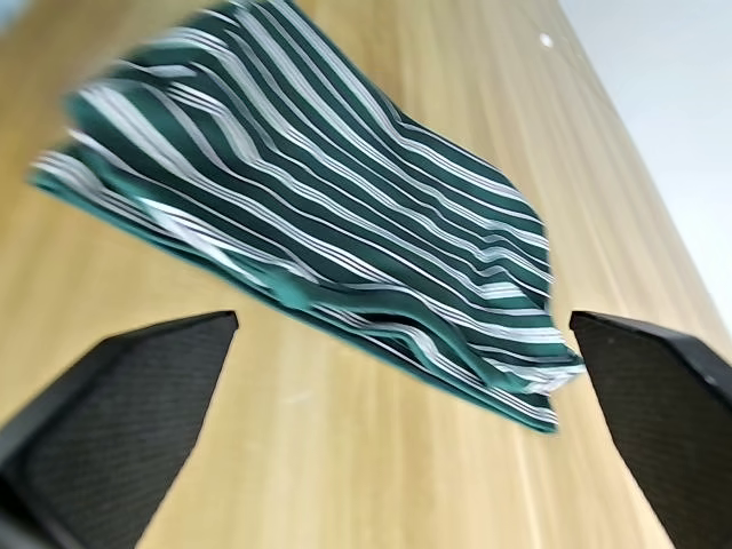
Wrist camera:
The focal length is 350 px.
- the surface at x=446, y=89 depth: 0.428 meters.
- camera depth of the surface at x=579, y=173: 0.550 meters.
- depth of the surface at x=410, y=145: 0.329 meters.
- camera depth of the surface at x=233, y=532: 0.143 meters.
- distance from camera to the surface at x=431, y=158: 0.337 meters.
